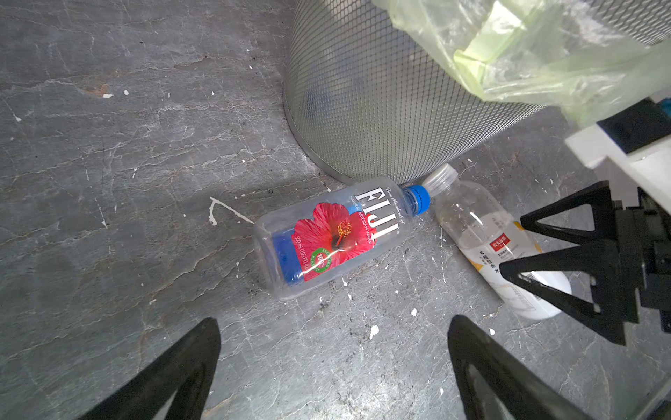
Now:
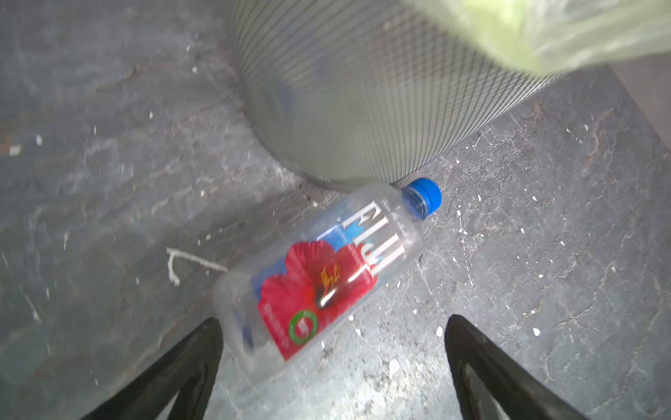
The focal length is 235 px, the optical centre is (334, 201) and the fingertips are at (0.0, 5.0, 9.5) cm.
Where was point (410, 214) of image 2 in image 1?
[405, 207]
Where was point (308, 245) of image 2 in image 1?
[330, 205]
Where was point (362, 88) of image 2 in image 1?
[383, 101]
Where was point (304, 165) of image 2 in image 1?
[325, 157]
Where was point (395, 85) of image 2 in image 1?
[407, 102]
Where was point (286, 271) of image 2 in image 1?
[313, 218]
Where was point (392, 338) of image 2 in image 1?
[375, 308]
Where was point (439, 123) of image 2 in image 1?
[435, 139]
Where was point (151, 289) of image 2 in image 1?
[194, 224]
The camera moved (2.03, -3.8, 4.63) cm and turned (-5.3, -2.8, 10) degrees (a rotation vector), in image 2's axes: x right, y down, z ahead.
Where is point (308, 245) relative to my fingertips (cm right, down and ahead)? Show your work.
Same point in image 1: (330, 205)
Lens distortion: small
Corrected for the turn = (330, 205) rotated by (5.3, 2.8, -10) degrees = (340, 183)
Parallax in y = 183 - 245 = -62 px
Pixels from centre = 183 - 201 = -18 px
Depth = (focal length · move down - pixels from centre · move ahead) / parallax = (235 · (-3.8) - (-18) · 4.63) / (-62) = (-893 - (-83.34)) / (-62) = -809.66 / (-62) = 13.1 cm
Right of the camera ≈ -1.5 cm
Down from the camera ≈ 2.3 cm
From the fingertips = (right, down, depth) - fingertips = (-1.5, 2.3, 13.1) - (0.0, 5.0, 9.5) = (-1.5, -2.7, 3.6) cm
Between the fingers? no
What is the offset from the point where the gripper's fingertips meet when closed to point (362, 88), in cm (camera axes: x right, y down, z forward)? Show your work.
Same point in image 1: (383, 101)
Lens distortion: small, but non-square pixels can throw off triangulation
Estimated depth ≈ 11.2 cm
Right of the camera ≈ 1.3 cm
Down from the camera ≈ -5.1 cm
From the fingertips = (right, down, depth) - fingertips = (1.3, -5.1, 11.2) - (0.0, 5.0, 9.5) = (1.3, -10.1, 1.7) cm
Between the fingers? no
